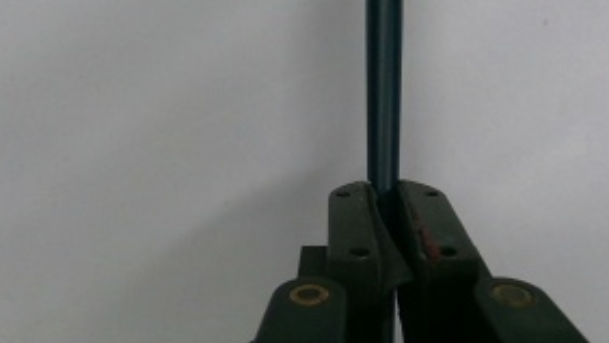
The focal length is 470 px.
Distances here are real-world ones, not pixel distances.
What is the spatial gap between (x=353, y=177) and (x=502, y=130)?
0.042 metres

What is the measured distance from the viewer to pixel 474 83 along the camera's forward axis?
0.123 m

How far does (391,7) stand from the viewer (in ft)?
0.289

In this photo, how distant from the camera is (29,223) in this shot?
126 millimetres

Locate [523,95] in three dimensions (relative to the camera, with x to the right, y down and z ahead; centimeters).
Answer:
(5.9, -2.0, 12.3)

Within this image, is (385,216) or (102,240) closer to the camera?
(385,216)

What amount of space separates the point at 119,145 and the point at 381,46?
7.5cm

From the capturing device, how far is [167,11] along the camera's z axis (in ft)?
0.415

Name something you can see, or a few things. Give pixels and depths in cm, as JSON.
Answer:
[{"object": "shaft", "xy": [383, 70], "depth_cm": 8.7}]

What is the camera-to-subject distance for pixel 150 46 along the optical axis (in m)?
0.126

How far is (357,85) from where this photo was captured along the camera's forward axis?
12.4cm

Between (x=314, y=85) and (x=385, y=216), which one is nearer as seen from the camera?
(x=385, y=216)

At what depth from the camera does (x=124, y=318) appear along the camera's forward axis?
125 mm

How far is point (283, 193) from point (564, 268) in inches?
3.10

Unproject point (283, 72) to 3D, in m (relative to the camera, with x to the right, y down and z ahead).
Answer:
(-0.005, -0.026, 0.125)

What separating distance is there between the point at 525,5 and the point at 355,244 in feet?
0.291

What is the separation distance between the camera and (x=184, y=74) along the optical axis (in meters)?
0.126

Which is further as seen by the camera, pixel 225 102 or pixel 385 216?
pixel 225 102
